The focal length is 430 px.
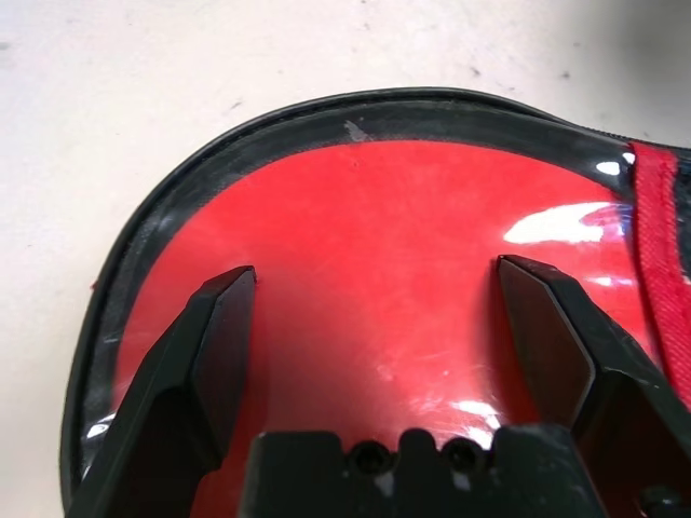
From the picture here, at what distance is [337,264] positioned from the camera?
12.1cm

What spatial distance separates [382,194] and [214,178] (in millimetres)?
53

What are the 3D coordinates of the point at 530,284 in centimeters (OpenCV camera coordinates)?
(4.3, 0.5, 9.9)

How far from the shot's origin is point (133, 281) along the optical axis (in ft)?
0.392

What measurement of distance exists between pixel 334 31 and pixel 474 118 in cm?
7.9

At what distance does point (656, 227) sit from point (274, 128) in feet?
0.386

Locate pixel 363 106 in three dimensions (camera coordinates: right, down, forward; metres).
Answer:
(0.006, -0.052, 0.143)

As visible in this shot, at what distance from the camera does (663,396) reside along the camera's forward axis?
67 mm

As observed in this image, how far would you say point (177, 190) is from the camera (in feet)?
0.430

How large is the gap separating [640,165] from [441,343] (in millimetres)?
81

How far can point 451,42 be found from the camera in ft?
0.567

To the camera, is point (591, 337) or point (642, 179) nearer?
point (591, 337)

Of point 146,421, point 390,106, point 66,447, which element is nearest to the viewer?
point 146,421

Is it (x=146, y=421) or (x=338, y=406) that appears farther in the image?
(x=338, y=406)

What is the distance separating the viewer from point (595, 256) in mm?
120

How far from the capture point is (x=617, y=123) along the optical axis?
15.5 centimetres

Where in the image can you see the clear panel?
(377, 215)

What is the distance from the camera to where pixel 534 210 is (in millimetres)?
126
